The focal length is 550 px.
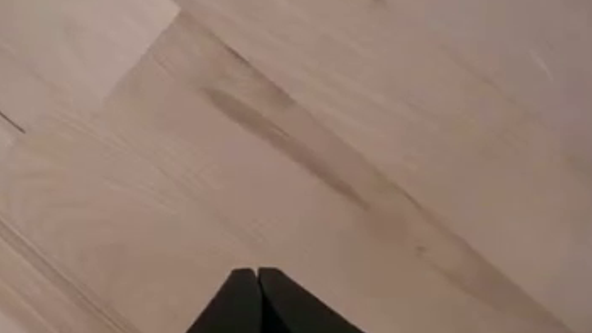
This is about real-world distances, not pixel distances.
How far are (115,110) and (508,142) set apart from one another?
0.136m

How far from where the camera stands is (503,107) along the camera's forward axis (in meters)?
0.205

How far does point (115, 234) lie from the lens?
183 millimetres

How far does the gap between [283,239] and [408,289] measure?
4.6cm

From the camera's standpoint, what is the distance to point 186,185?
0.617 ft

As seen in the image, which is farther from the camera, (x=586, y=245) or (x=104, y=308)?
(x=586, y=245)

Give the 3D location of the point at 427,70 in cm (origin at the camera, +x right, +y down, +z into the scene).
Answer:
(4.4, -3.3, 20.3)

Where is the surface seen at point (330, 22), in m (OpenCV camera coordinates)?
(0.011, -0.050, 0.200)

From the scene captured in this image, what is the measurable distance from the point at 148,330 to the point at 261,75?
0.097 m

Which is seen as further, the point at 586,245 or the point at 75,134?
the point at 586,245

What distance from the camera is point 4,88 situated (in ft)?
0.598

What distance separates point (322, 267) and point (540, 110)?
9.3 centimetres

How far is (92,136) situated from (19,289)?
0.059 metres

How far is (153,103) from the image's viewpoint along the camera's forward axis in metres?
0.189

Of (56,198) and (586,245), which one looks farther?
(586,245)

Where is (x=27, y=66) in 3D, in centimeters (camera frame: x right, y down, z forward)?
(-9.4, -3.5, 18.4)

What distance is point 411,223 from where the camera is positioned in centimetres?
19.7

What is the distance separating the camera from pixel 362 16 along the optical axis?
201mm

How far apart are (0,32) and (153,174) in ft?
0.244

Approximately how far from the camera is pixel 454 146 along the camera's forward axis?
0.202 metres

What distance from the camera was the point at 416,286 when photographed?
19.6 centimetres
